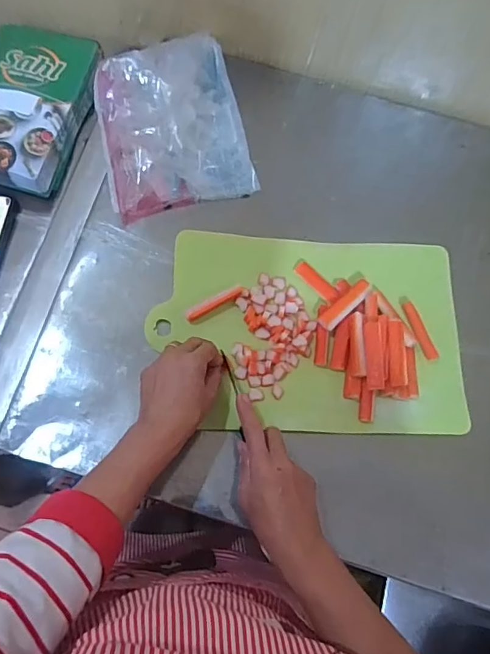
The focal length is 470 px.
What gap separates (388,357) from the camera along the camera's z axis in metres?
0.547

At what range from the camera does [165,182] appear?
584 mm

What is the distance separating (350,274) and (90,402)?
0.354m

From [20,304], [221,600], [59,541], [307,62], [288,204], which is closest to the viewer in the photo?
[59,541]

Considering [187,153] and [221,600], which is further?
[187,153]

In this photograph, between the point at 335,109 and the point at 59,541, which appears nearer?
the point at 59,541

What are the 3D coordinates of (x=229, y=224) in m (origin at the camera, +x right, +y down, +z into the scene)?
(-0.028, -0.171, 0.804)

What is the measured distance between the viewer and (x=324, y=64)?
0.676 metres

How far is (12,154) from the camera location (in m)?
0.642

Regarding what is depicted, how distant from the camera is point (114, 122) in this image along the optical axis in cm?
58.6

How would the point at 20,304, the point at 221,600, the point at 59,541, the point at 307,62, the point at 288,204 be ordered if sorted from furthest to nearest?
the point at 288,204 → the point at 307,62 → the point at 20,304 → the point at 221,600 → the point at 59,541

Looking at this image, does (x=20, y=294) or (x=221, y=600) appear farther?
(x=20, y=294)

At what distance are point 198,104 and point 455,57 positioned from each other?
1.050 feet

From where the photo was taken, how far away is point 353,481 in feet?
2.142

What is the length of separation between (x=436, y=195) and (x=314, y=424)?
0.381 metres

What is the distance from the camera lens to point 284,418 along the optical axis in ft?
1.770

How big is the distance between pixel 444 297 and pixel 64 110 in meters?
0.579

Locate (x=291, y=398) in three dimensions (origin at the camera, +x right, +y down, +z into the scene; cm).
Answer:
(5.3, 8.4, 55.0)

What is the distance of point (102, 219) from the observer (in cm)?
59.4

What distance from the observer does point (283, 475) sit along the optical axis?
0.441m

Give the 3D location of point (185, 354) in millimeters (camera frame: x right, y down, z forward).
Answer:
(-60, 29, 470)

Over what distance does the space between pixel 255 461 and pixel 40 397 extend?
25.7cm

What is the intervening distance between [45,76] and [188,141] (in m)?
0.268
